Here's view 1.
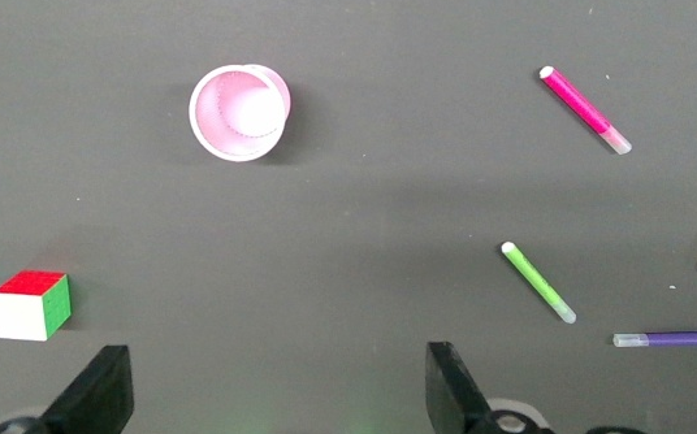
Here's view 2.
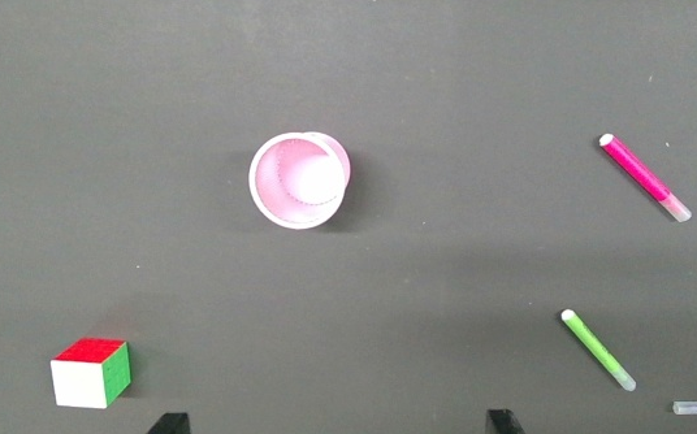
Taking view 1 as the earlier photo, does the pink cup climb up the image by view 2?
No
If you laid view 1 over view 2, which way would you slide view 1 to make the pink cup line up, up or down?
Down
